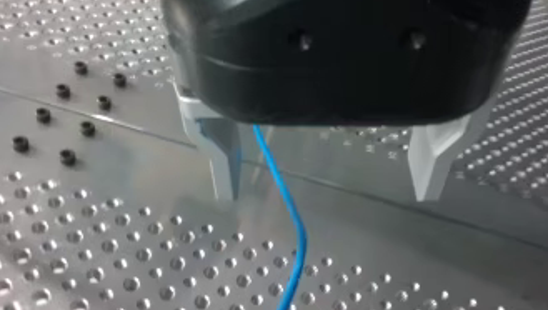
The distance between the lens and pixel (283,165) is 38.0 centimeters.
distance from pixel (64,202) to pixel (219,309) is roughly 11.5 centimeters
The depth of pixel (119,67) is 41.3 centimeters.
The range from the camera to pixel (453,205) is 39.5 centimeters.
The direct distance between pixel (150,224) and pixel (15,190) works out to 8.1 centimeters.
The estimated depth of pixel (219,309) from the camera is 28.4 centimeters.
Seen from the camera, pixel (150,224) lies at a depth of 31.4 centimeters.
